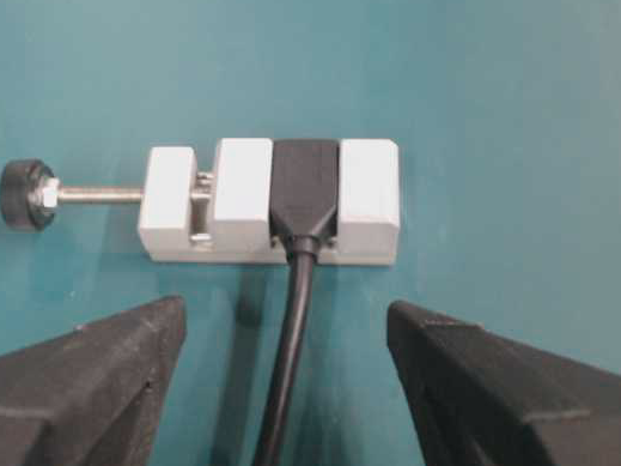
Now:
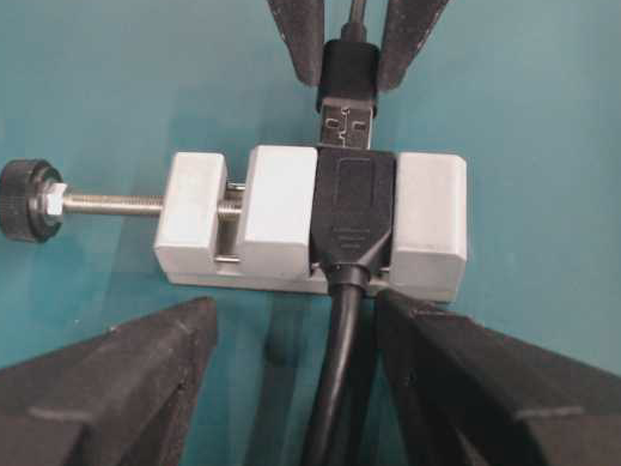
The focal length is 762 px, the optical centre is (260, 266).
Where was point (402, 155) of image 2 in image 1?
[344, 141]
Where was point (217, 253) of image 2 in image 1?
[191, 232]
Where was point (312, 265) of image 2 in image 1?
[273, 238]
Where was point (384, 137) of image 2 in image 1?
[335, 127]
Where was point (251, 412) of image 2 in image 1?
[226, 366]
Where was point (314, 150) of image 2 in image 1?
[269, 141]
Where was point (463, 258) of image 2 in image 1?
[397, 226]
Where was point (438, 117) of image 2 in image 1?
[381, 108]
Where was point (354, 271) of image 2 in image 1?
[307, 240]
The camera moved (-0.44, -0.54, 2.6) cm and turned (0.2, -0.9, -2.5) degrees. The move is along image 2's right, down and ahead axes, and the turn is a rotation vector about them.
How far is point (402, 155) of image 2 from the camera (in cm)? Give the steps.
In image 1: (344, 141)
Lens distortion: small
Corrected for the turn = (344, 141) rotated by (-0.2, 0.9, 2.5) degrees = (361, 148)
Parallax in x = 361 - 402 = -41 px
Pixels from centre = 361 - 260 = 101 px
Depth = (focal length × move right - pixels from centre × move ahead) / parallax = (762 × (-0.44) - 101 × 2.6) / (-41) = (-335.28 - 262.6) / (-41) = -597.88 / (-41) = 14.6 cm
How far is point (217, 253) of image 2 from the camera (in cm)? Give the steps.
In image 1: (191, 232)
Lens distortion: small
Corrected for the turn = (191, 232) rotated by (-0.2, 0.9, 2.5) degrees = (205, 232)
Parallax in y = 232 - 253 = -21 px
Pixels from centre = 232 - 266 = -34 px
Depth = (focal length × move down - pixels from centre × move ahead) / parallax = (762 × (-0.54) - (-34) × 2.6) / (-21) = (-411.48 - (-88.4)) / (-21) = -323.08 / (-21) = 15.4 cm
